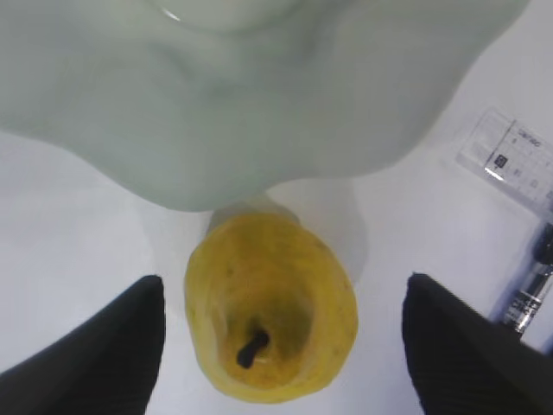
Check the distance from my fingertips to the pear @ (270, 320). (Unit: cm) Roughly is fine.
1
